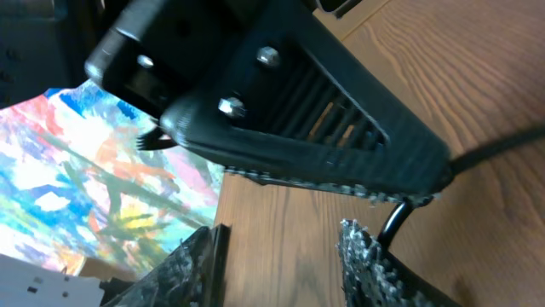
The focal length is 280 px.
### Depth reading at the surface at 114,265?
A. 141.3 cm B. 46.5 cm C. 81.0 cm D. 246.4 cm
A. 141.3 cm

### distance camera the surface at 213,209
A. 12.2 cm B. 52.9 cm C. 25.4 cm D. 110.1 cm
D. 110.1 cm

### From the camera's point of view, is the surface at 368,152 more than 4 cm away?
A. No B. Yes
B. Yes

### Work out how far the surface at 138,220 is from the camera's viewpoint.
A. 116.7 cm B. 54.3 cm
A. 116.7 cm

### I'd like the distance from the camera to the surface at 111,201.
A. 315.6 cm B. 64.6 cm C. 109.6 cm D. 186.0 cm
C. 109.6 cm

